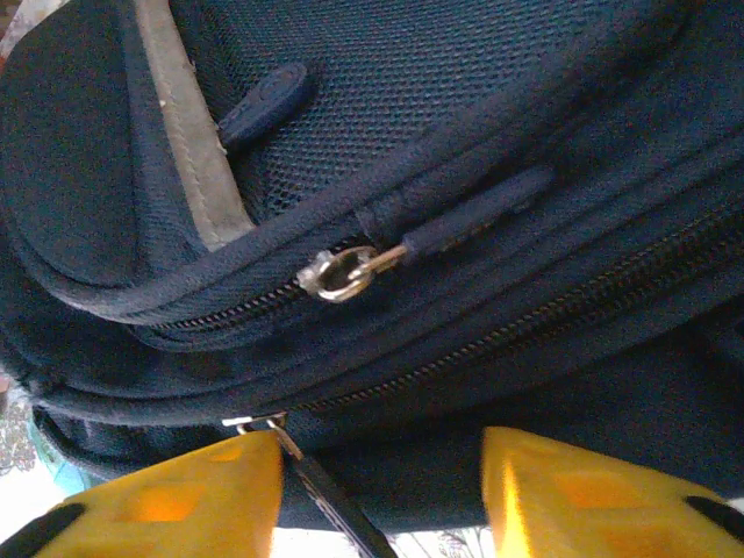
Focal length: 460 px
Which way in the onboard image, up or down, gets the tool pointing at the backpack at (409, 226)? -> Up.
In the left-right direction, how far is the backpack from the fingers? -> 0.2 in right.
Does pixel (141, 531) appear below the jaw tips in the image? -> Yes.
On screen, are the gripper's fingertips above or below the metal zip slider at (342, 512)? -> Above.
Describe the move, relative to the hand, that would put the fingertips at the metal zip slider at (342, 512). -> 0.3 in left, then 0.3 in down, then 0.3 in back.
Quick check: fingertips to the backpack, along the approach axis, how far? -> Around 0.3 in.
